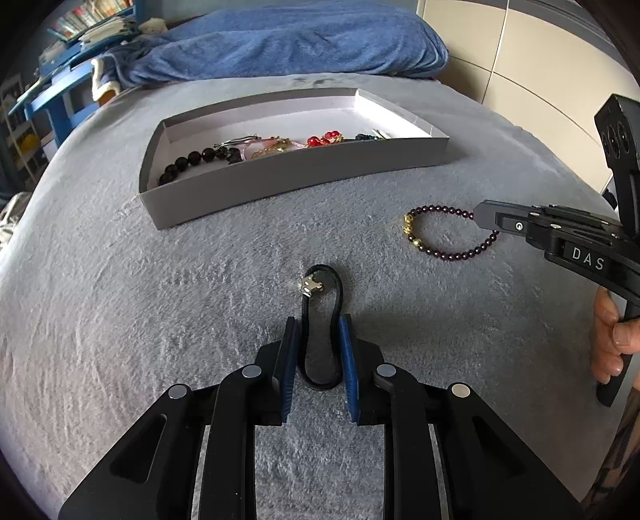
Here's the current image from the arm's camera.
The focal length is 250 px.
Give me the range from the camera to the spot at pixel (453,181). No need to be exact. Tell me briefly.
Approximately 22 centimeters.
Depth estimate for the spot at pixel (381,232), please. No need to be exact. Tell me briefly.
Somewhere near 16 centimeters.
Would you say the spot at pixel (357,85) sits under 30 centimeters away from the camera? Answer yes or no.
No
